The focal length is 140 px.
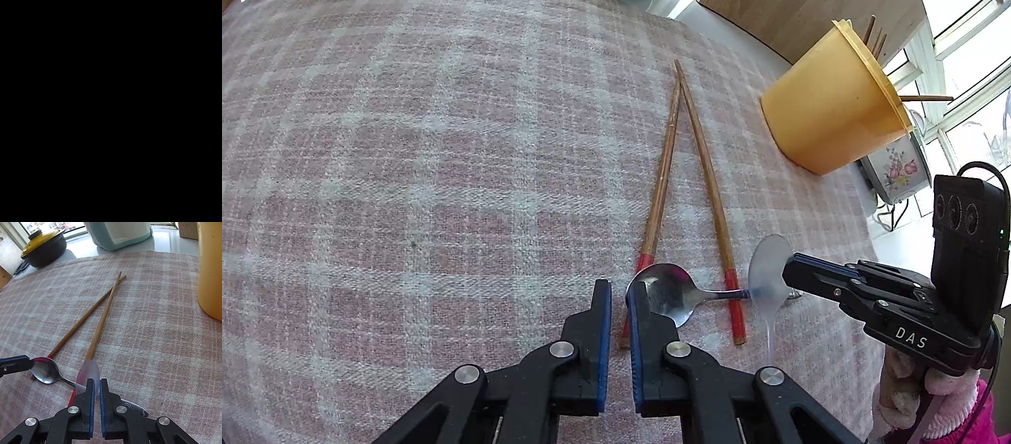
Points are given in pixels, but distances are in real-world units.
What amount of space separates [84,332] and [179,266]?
0.201 m

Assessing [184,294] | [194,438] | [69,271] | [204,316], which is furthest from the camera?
[69,271]

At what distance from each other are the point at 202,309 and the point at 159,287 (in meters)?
0.071

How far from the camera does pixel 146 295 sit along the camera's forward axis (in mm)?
188

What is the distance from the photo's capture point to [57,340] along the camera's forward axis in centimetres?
19.3

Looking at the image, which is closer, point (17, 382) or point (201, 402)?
point (201, 402)

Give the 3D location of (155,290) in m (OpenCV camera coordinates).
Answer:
(0.067, -0.062, 0.188)

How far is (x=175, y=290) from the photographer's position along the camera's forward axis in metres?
0.180

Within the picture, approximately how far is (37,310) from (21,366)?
0.139 m

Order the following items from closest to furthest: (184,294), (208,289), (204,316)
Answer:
(208,289) → (204,316) → (184,294)

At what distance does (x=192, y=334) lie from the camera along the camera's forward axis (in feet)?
0.465

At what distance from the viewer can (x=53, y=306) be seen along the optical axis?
23.7cm

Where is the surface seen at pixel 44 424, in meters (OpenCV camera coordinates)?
(-0.037, 0.052, 0.059)

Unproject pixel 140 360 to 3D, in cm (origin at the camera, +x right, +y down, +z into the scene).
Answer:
(3.2, 3.0, 14.5)

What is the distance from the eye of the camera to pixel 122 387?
0.135 meters

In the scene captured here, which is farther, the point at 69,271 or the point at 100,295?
the point at 69,271

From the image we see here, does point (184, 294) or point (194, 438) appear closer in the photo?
point (194, 438)

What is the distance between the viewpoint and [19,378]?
17.7 cm

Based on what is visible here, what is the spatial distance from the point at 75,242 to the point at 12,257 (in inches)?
13.37

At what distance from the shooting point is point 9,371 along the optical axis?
0.135m

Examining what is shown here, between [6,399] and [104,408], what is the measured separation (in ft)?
0.675

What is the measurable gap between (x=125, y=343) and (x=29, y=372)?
15.1cm

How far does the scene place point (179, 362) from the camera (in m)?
0.131
